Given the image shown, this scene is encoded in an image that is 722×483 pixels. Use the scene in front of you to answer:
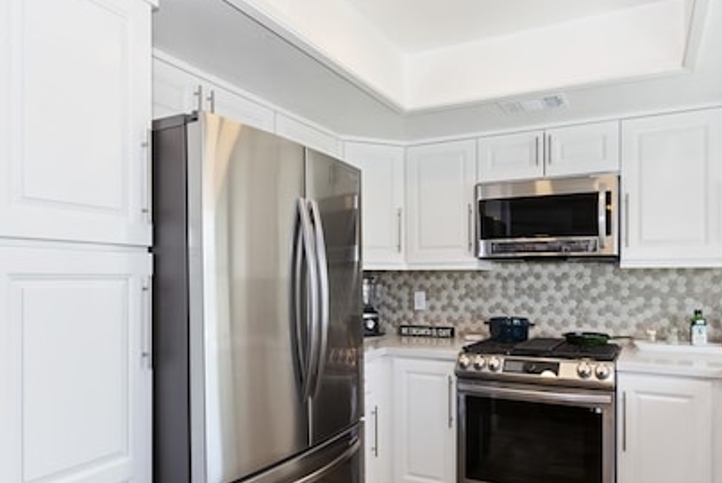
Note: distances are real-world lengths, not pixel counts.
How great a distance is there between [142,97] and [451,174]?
1934 mm

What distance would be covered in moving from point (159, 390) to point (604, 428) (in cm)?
191

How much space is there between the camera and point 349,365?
83.3 inches

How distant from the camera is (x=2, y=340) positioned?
1227mm

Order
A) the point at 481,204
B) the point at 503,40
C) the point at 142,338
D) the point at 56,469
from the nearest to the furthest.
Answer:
the point at 56,469
the point at 142,338
the point at 503,40
the point at 481,204

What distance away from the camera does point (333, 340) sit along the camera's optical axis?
78.4 inches

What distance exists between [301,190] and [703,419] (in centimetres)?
198

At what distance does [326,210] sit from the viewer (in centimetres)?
199

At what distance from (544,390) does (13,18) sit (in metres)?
2.34

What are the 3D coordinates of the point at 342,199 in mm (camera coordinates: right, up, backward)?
(-68, 162, -2101)

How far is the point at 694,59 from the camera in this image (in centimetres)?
196

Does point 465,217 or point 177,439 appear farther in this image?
point 465,217

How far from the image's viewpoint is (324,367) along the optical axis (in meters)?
1.92

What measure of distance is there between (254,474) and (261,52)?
153 cm

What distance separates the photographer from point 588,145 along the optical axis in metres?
2.76

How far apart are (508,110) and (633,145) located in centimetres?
70

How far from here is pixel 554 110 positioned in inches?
103

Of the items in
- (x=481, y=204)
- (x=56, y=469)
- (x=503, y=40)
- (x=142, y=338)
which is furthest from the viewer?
(x=481, y=204)

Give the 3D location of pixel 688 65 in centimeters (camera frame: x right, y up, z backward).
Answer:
(131, 70, -202)

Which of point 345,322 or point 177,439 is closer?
point 177,439

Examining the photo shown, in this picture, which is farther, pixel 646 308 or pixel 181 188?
pixel 646 308

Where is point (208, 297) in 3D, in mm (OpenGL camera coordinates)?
(-438, -169, -1525)

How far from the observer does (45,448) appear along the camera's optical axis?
50.7 inches
